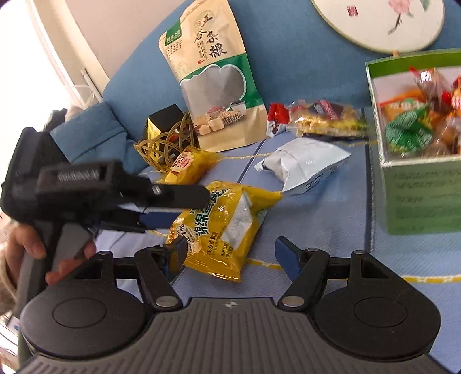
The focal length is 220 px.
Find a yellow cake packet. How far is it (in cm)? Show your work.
Position in the image: (187, 167)
Endpoints: (178, 156), (201, 179)
Apparent span = √((201 − 178)² + (179 − 156)²) = 33 px
Actual span ≈ 4.9 cm
Distance = focal length × actual span ÷ apparent span = 220 × 4.9 ÷ 33 = 32.7 cm
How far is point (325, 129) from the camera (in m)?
0.211
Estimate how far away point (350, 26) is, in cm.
19.1
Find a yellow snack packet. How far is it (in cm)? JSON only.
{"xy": [225, 224], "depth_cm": 16.5}
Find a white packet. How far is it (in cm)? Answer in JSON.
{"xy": [305, 167], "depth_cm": 17.4}
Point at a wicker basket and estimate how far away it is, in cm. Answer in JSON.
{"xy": [164, 144], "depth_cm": 38.2}
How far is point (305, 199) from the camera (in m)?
0.193
